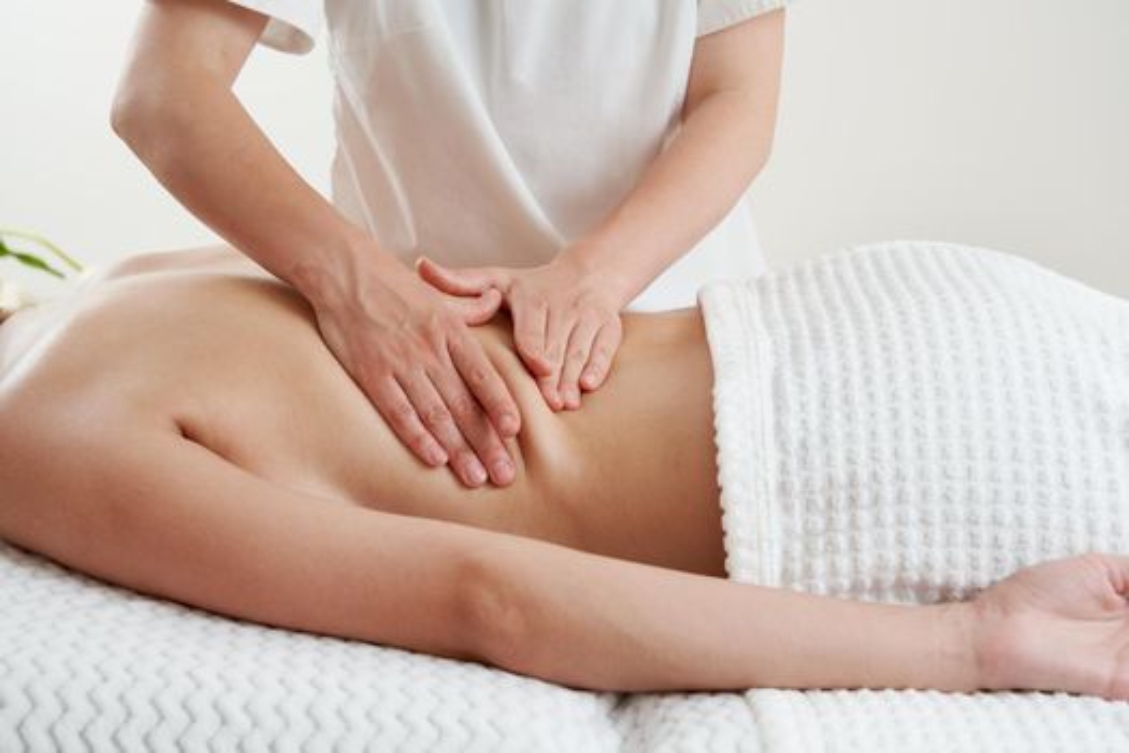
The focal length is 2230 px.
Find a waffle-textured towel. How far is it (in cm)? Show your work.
Position in the image: (915, 420)
Edges: (717, 429), (1125, 411)
Span in the image = √((1125 - 717)² + (429 - 411)²) = 408 px
True span ≈ 25.0 cm
Distance = focal length · true span / span in the image = 2230 · 25.0 / 408 = 136.6 cm
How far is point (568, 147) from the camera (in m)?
1.804
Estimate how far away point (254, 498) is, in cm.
132.1
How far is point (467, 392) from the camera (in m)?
1.455
